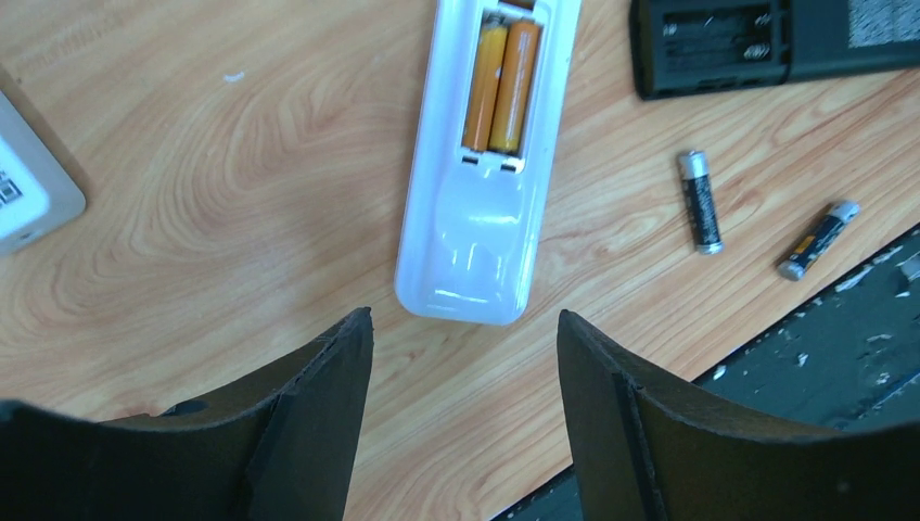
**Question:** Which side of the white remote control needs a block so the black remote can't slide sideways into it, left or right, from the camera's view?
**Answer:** right

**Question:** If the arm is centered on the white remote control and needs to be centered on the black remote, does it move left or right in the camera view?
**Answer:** right

